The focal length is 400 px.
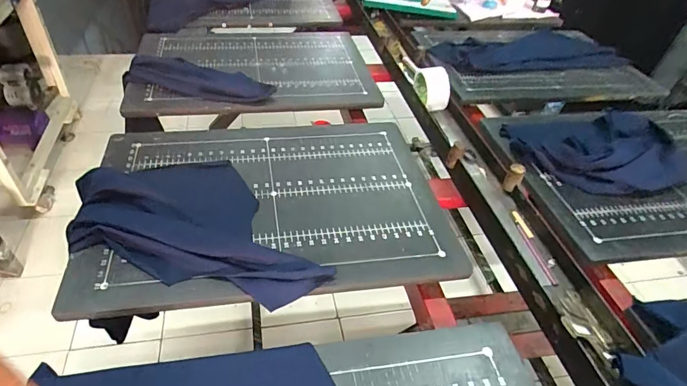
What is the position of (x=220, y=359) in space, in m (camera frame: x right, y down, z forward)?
(-0.155, 0.208, 0.499)

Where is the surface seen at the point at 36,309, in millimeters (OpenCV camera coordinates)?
(-1238, 469, 1538)

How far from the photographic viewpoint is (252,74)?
42.57 inches

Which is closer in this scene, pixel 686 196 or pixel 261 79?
pixel 686 196

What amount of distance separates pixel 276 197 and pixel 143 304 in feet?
0.91

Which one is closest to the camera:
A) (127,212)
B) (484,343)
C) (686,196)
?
(484,343)

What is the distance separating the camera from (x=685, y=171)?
2.911 ft

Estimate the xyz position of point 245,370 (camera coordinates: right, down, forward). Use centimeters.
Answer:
(-12.2, 21.8, 49.4)

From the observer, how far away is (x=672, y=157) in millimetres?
893

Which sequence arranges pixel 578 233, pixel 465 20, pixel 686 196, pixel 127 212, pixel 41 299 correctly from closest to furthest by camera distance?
1. pixel 127 212
2. pixel 578 233
3. pixel 686 196
4. pixel 465 20
5. pixel 41 299

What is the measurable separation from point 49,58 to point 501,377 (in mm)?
2669

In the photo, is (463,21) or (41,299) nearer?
(463,21)

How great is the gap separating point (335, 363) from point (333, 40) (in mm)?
946

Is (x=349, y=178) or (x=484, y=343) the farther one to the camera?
(x=349, y=178)

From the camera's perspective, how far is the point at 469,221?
1.95m

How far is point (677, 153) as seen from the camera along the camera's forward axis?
2.979 feet

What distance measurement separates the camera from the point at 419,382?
20.09 inches

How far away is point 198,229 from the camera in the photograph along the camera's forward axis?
2.024 feet

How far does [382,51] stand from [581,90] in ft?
1.81

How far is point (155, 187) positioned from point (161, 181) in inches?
0.74

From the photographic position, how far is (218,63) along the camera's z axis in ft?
3.47

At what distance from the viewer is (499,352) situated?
55.3 cm

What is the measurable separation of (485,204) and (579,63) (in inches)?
29.57
